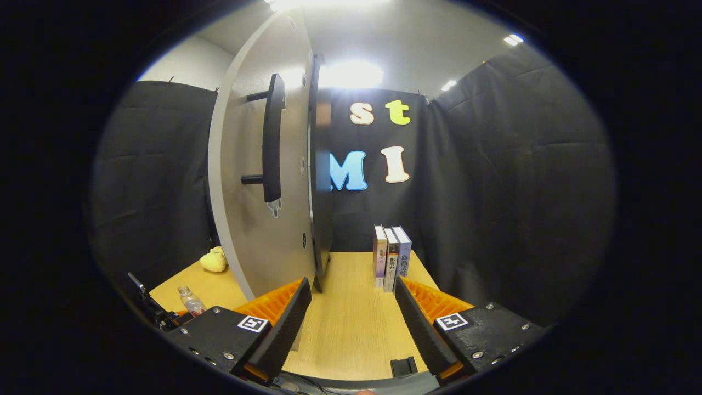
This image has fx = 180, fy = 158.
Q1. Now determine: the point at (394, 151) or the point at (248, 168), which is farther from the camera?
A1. The point at (394, 151) lies farther out.

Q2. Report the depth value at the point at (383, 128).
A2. I'd say 119.7 centimeters.

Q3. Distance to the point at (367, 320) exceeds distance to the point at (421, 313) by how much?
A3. 33.6 centimeters.

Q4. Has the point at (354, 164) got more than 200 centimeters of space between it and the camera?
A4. no

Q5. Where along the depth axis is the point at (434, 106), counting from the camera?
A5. Its depth is about 112.8 centimeters.

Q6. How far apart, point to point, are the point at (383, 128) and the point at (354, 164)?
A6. I get 40.1 centimeters.

